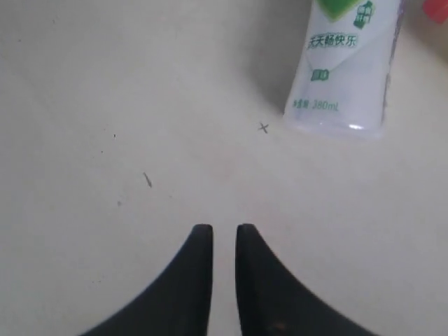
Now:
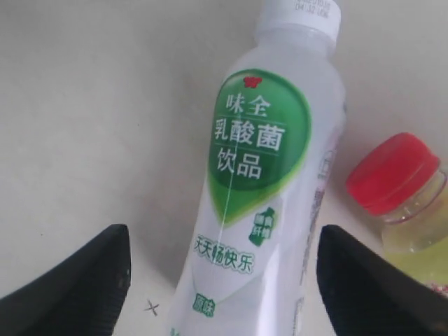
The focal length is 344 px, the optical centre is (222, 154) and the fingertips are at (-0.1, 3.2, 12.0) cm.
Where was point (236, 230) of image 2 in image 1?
[343, 21]
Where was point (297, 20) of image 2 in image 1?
out of view
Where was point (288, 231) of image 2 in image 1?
[382, 18]
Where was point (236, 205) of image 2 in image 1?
[342, 3]
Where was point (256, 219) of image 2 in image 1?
[359, 10]
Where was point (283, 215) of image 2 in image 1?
[378, 6]
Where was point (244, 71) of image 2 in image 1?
out of view
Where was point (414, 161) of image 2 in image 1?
out of view
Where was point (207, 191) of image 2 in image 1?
[316, 4]
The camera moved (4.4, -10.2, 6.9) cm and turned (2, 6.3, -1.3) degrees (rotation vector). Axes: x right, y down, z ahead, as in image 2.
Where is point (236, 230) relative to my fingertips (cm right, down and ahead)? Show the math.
Same point in image 1: (343, 21)
Lens distortion: small
With the camera's turn undone = (343, 21) rotated by (-2, -6.3, 1.3) degrees = (303, 41)
Parallax in y = 41 - 230 = -189 px
Pixels from centre = 41 - 154 = -113 px
Depth = (focal length * move down - pixels from centre * move ahead) / parallax = (344 * (-10.2) - (-113) * 6.9) / (-189) = (-3508.8 - (-779.7)) / (-189) = -2729.1 / (-189) = 14.4 cm
Right of the camera = (x - centre x) * depth / focal length = (236 - 222) * 14.4 / 344 = 0.6 cm
Down from the camera = (y - centre y) * depth / focal length = (230 - 154) * 14.4 / 344 = 3.2 cm
Offset = (right, down, depth) - fingertips = (0.6, 3.2, 14.4) - (-0.1, 3.2, 12.0) = (0.7, 0.0, 2.4) cm
Between the fingers? no
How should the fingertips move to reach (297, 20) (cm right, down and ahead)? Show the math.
Same point in image 1: out of view, so can't triangulate
Depth by eye ≈ 15.1 cm
Right of the camera = (x - centre x) * depth / focal length = (297 - 222) * 15.1 / 344 = 3.3 cm
Down from the camera = (y - centre y) * depth / focal length = (20 - 154) * 15.1 / 344 = -5.9 cm
Offset = (right, down, depth) - fingertips = (3.3, -5.9, 15.1) - (-0.1, 3.2, 12.0) = (3.4, -9.1, 3.1) cm
Between the fingers? no
